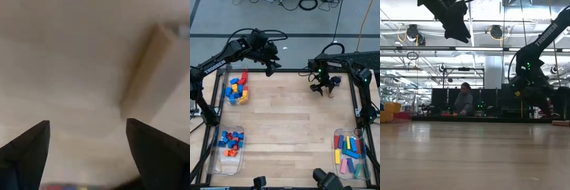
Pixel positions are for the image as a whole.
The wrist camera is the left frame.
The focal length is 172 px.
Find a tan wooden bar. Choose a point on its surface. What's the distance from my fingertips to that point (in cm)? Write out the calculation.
Where the fingertips would meet: at (88, 125), depth ≈ 10.9 cm
Tan wooden bar: at (161, 68), depth ≈ 9.6 cm
Ahead = object depth − fingertip depth = 9.6 − 10.9 = -1.3 cm
Right of the fingertips ≈ 4.0 cm
Down from the fingertips ≈ -3.4 cm
Total distance = √(ahead² + right² + down²) = √((-1.3)² + 4.0² + (-3.4)²) = 5.4 cm
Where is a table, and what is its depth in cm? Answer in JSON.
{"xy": [8, 68], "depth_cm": 10.8}
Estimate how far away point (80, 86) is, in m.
0.123
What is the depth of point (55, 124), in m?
0.163
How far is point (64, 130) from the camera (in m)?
0.173
